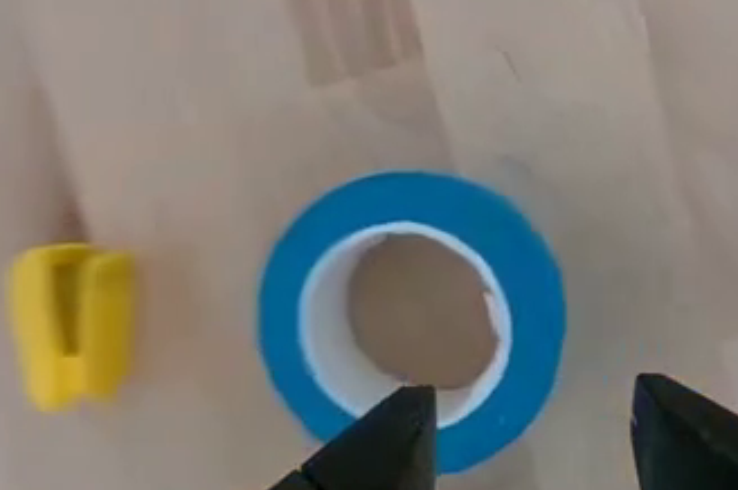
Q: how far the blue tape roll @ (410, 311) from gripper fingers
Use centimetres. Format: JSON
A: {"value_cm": 6.5}
